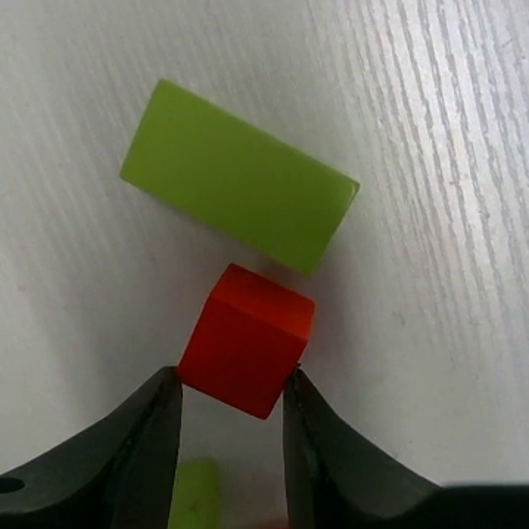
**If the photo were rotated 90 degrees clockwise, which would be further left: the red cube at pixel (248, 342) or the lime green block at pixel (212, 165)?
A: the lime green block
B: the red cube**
B

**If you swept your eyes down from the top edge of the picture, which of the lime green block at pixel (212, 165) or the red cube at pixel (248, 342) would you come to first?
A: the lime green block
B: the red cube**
A

